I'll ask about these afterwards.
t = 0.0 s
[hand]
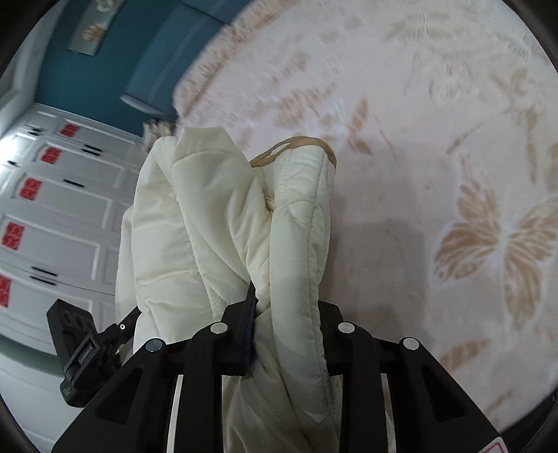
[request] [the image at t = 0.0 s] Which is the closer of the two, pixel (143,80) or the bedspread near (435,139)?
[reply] the bedspread near (435,139)
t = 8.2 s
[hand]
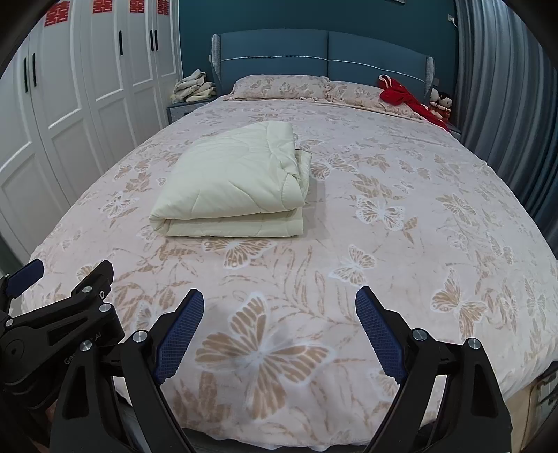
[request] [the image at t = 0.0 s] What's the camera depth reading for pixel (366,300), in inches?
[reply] 6.3 inches
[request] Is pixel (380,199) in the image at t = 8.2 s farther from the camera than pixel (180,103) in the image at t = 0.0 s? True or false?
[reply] false
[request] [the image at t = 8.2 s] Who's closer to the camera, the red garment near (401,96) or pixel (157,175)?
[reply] pixel (157,175)
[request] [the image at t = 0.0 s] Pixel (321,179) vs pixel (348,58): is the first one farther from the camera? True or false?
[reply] false
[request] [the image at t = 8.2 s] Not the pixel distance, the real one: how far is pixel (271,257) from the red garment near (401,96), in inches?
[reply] 60.6 inches
